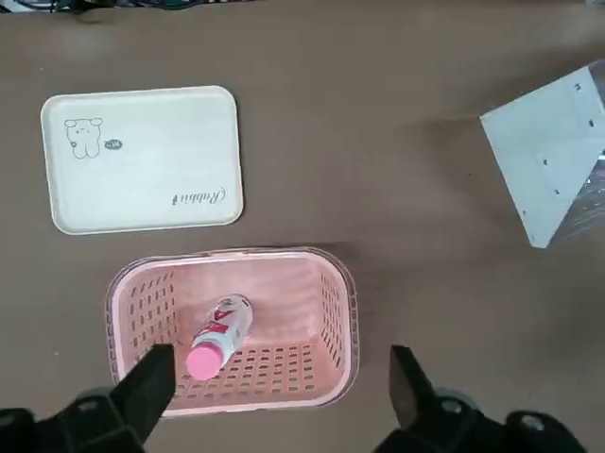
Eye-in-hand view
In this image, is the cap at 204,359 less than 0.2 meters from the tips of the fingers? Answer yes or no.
No
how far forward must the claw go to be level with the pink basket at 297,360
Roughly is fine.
Roughly 15 inches ahead of the tips.
